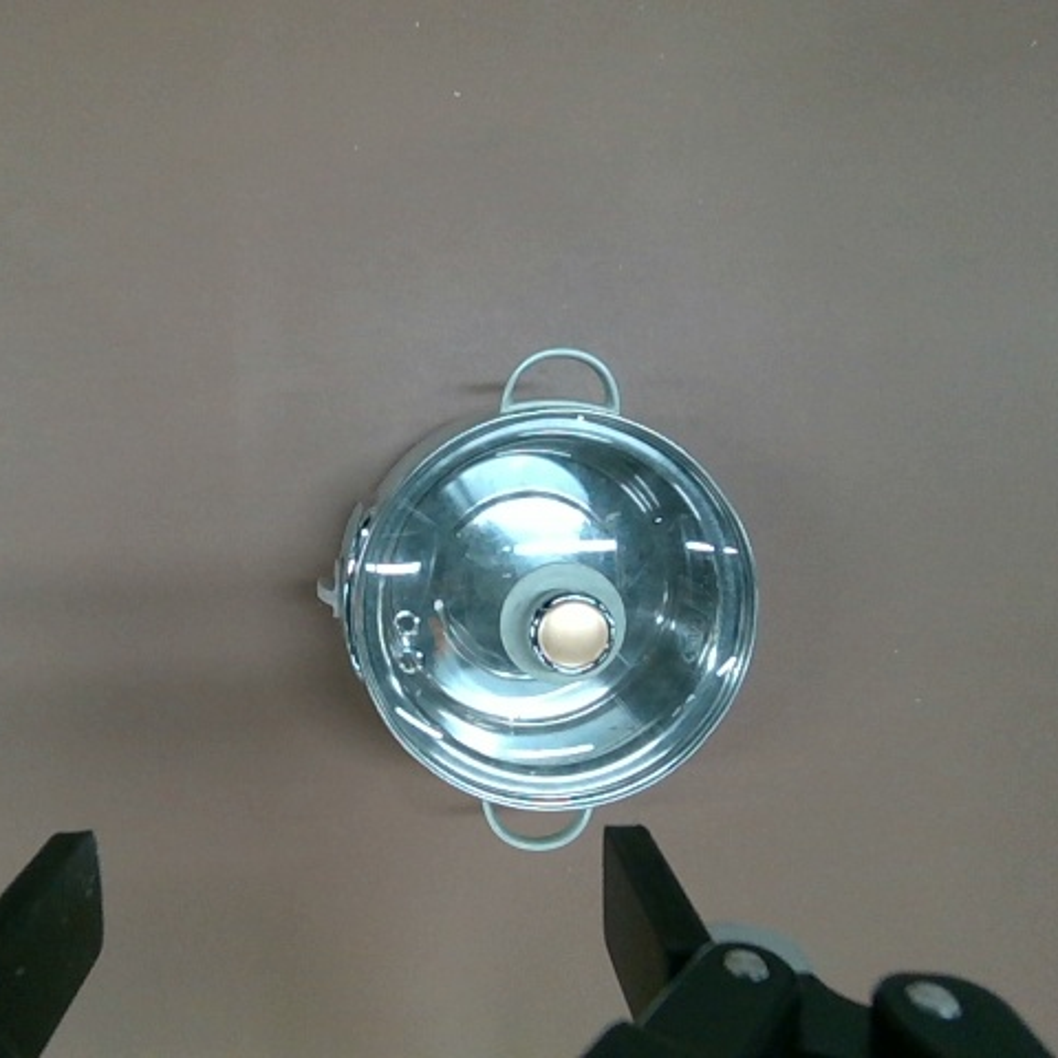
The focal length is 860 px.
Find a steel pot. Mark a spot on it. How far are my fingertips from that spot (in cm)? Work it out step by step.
Where the fingertips would meet: pixel (352, 843), depth: about 16.4 cm
Steel pot: pixel (558, 629), depth: about 44.9 cm
Ahead = object depth - fingertip depth = 44.9 - 16.4 = 28.5 cm
Right of the fingertips: about 9.0 cm
Down from the fingertips: about -0.9 cm
Distance = sqrt(ahead^2 + right^2 + down^2) = sqrt(28.5^2 + 9.0^2 + (-0.9)^2) = 29.9 cm
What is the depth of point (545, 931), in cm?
64.9
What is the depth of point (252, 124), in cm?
59.8
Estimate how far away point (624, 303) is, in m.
0.613
